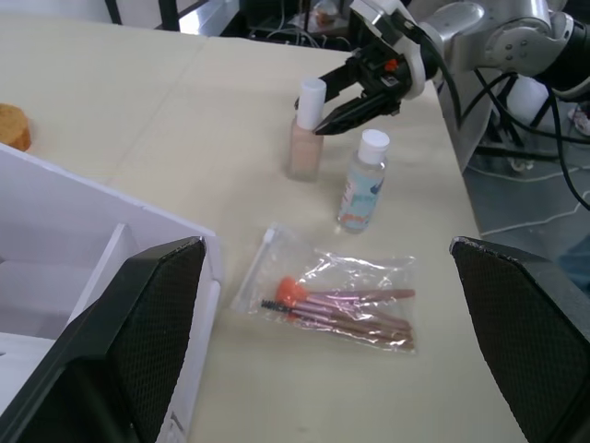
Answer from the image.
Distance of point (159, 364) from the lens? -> approximately 7.0 cm
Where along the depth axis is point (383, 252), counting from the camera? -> approximately 36.6 cm
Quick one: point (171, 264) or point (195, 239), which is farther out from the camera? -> point (195, 239)
